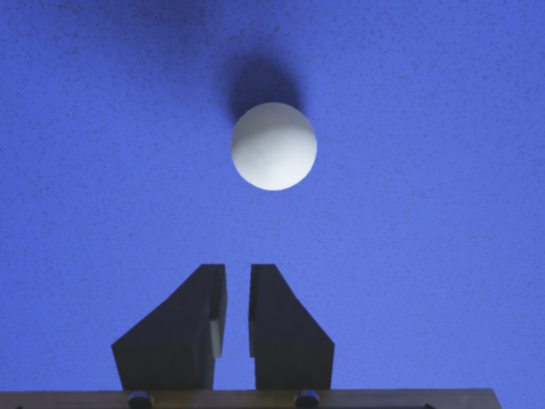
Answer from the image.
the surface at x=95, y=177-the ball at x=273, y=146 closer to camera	the ball at x=273, y=146
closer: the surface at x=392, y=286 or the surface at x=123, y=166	the surface at x=123, y=166
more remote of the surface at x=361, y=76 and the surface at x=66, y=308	the surface at x=66, y=308
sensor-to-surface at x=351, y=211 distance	20.1 cm
